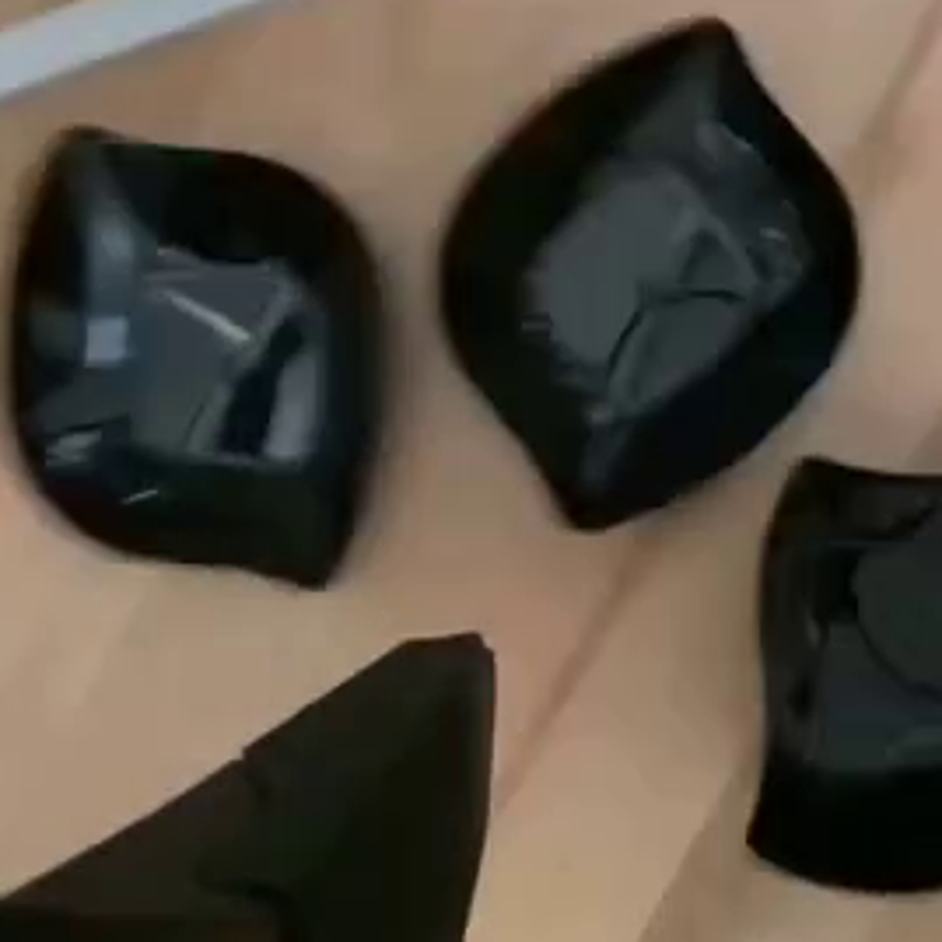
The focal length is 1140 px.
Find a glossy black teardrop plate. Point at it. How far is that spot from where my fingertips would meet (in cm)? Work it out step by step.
Where the fingertips would meet: at (720, 647), depth: about 11.0 cm
Glossy black teardrop plate: at (649, 250), depth: about 24.4 cm
Ahead = object depth - fingertip depth = 24.4 - 11.0 = 13.4 cm
Right of the fingertips: about -0.3 cm
Down from the fingertips: about -6.2 cm
Total distance = sqrt(ahead^2 + right^2 + down^2) = sqrt(13.4^2 + (-0.3)^2 + (-6.2)^2) = 14.8 cm
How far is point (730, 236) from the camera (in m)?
0.244
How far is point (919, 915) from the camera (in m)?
0.268
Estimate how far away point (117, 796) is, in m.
0.265
